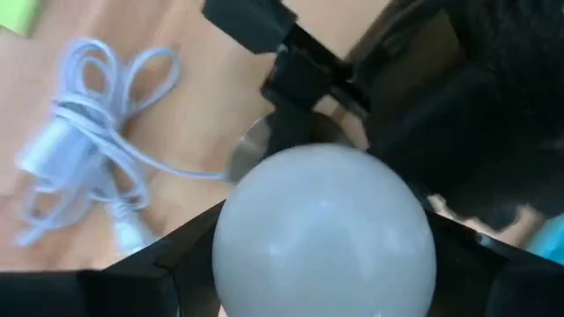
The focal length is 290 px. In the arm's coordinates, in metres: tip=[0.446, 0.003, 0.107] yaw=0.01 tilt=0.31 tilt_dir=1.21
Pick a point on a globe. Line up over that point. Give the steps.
Globe: pixel (325, 231)
Where the gripper would land: (311, 208)
Offset right in the picture: about -0.006 m, after correcting for the viewing angle (in raw pixels, the point is right of the landing spot)
Offset up in the picture: about 0.005 m, after correcting for the viewing angle (in raw pixels, the point is below the landing spot)
Picture right, in the arm's axes = (cos(yaw), sin(yaw)) = (cos(0.01), sin(0.01)) = (1.000, 0.010)
Picture up, in the arm's axes = (-sin(yaw), cos(yaw)) = (-0.010, 1.000)
Move = offset right * picture right + offset up * picture up = -0.006 * (1.000, 0.010) + 0.005 * (-0.010, 1.000) = (-0.006, 0.005) m
New position = tip + move = (0.446, 0.003) + (-0.006, 0.005) = (0.440, 0.008) m
Length of the move = sqrt((-0.006)^2 + 0.005^2) = 0.008 m
Lined up before the move (within 0.02 m)? 0.008 < 0.02, so yes
